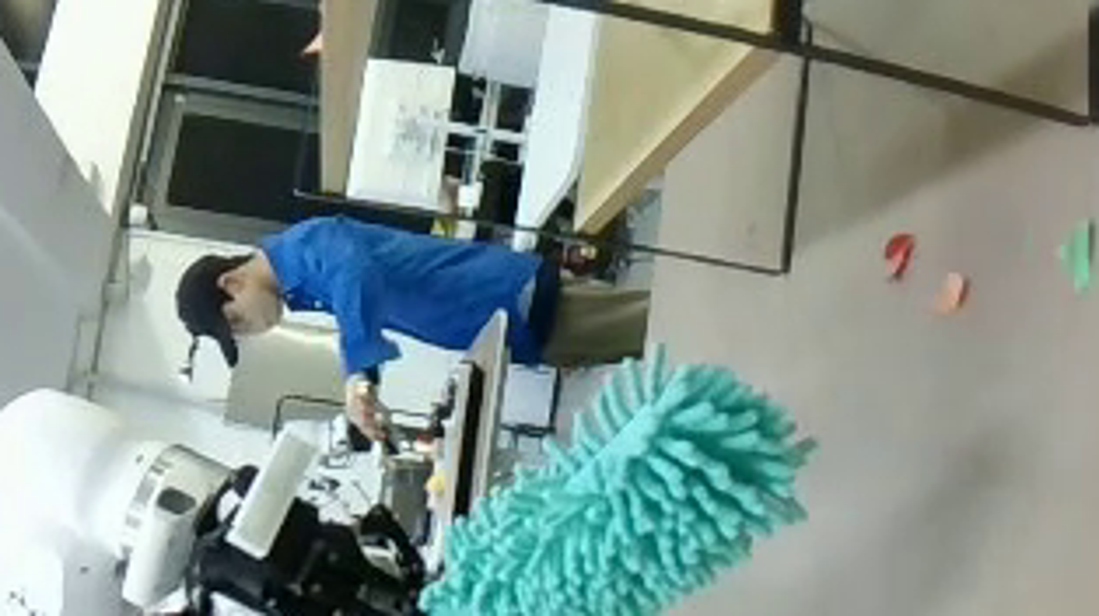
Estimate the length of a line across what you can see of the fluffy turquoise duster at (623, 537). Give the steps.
Actual span: about 9.6 cm
Edge pixels: (550, 459), (679, 597)
Span in pixels = sqrt((679 - 550)^2 + (597 - 459)^2) = 189 px
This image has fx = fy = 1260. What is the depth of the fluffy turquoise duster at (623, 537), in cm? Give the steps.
Distance = focal length * actual span / span in pixels = 1260 * 9.6 / 189 = 64.0 cm
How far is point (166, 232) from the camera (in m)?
5.72
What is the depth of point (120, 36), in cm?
543.1
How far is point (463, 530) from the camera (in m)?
0.70
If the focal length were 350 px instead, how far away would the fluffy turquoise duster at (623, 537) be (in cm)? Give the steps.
Distance = focal length * actual span / span in pixels = 350 * 9.6 / 189 = 17.8 cm
